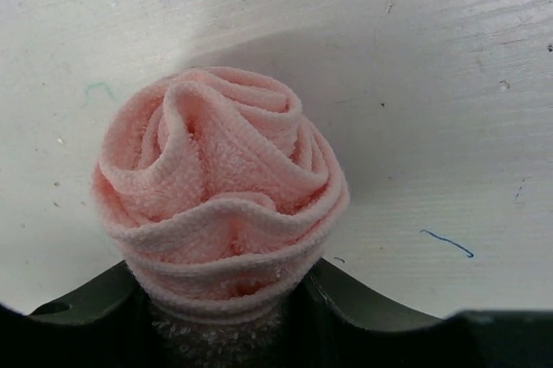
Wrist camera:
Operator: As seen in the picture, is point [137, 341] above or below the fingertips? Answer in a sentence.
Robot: In the picture, point [137, 341] is below the fingertips.
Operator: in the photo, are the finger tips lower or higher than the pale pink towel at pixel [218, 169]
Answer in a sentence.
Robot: In the photo, the finger tips appear lower than the pale pink towel at pixel [218, 169].
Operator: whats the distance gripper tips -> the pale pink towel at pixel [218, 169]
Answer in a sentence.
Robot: The gap between the jaw tips and the pale pink towel at pixel [218, 169] is about 6.1cm.
